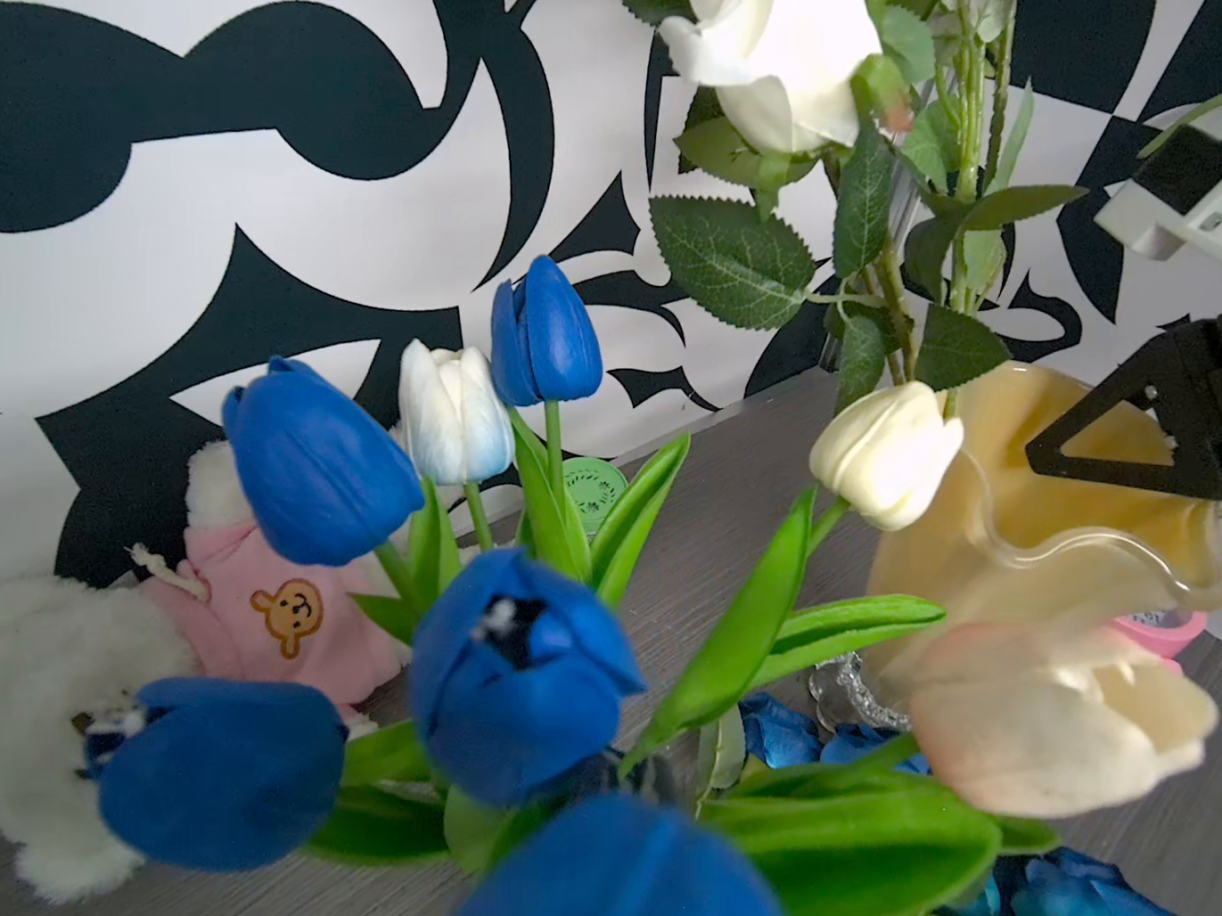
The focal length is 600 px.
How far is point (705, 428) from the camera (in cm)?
64.9
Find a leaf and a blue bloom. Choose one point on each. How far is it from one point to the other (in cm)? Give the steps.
Leaf: pixel (742, 265), depth ≈ 18.4 cm
Blue bloom: pixel (546, 362), depth ≈ 17.7 cm
Difference across the image ≈ 6.6 cm
Depth difference = 18.4 − 17.7 = 0.7 cm
Distance = √(difference across the image² + depth difference²) = √(6.6² + 0.7²) = 6.6 cm
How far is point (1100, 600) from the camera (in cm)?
24.4
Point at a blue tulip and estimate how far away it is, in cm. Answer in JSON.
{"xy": [326, 473], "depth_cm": 12.0}
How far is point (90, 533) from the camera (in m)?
0.349
